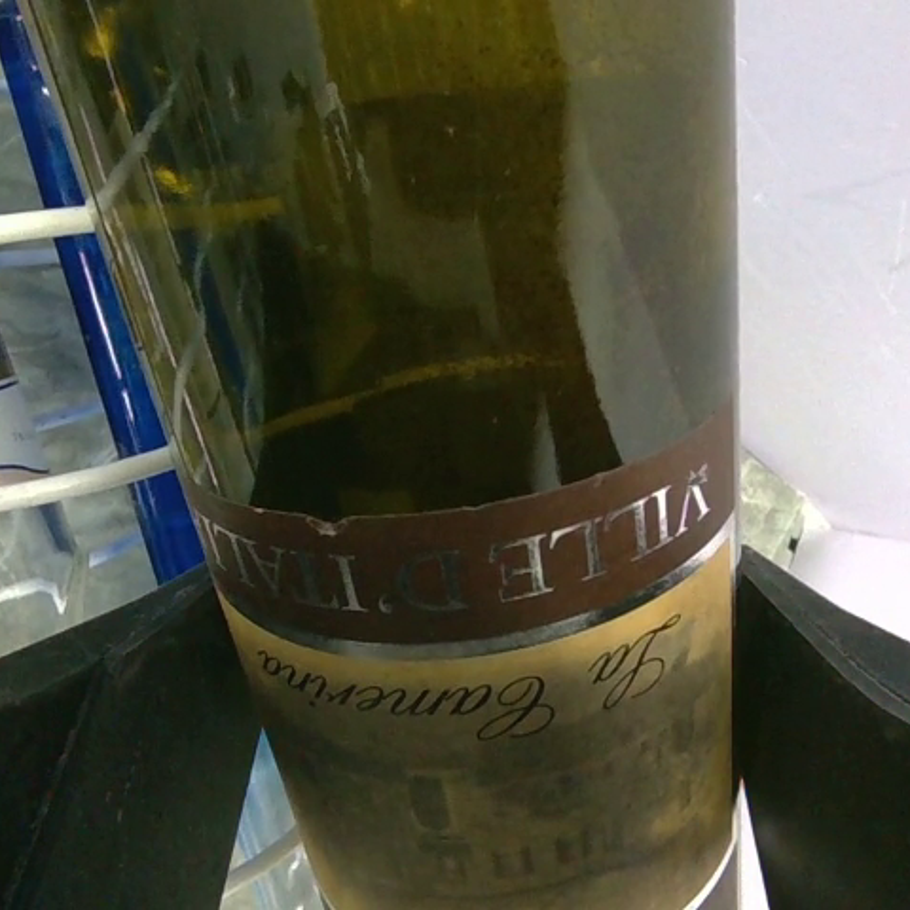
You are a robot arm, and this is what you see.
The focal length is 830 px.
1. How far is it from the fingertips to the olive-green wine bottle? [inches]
3.6 in
